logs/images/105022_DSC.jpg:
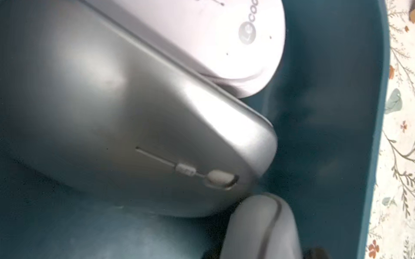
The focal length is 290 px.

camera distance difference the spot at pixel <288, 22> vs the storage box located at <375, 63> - 2.9 cm
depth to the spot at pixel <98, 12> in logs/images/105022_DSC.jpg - 8.9 cm
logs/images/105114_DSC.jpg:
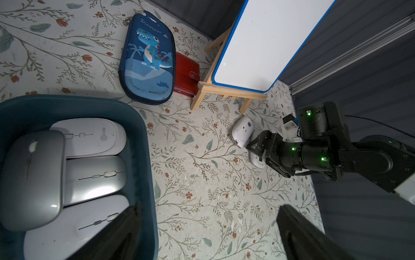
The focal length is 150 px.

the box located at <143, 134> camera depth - 23.2 cm
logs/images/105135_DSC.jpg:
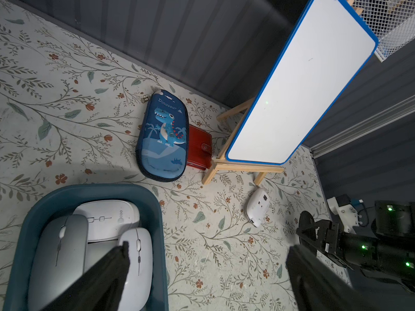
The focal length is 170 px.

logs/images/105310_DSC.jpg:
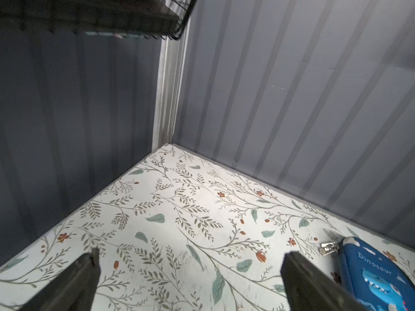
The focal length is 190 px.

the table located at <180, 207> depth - 35.1 cm
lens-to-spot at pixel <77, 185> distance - 32.8 cm
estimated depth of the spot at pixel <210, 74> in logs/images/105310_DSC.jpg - 45.0 cm
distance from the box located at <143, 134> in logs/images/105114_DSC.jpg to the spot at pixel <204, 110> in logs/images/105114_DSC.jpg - 19.8 cm
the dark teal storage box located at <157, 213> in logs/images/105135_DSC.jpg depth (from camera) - 28.3 cm
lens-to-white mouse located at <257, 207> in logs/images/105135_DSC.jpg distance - 45.2 cm
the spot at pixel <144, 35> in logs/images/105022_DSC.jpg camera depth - 10.8 cm
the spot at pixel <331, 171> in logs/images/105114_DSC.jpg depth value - 27.4 cm
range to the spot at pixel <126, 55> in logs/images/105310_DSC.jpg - 35.1 cm
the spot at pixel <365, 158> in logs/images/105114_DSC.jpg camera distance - 22.4 cm
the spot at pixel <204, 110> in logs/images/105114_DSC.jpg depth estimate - 39.6 cm
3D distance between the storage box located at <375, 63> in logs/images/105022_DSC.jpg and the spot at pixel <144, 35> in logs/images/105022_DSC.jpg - 9.5 cm
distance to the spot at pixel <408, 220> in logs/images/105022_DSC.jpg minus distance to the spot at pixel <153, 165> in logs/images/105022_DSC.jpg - 13.9 cm
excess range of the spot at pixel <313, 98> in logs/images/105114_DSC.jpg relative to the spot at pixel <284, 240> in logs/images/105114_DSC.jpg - 63.0 cm
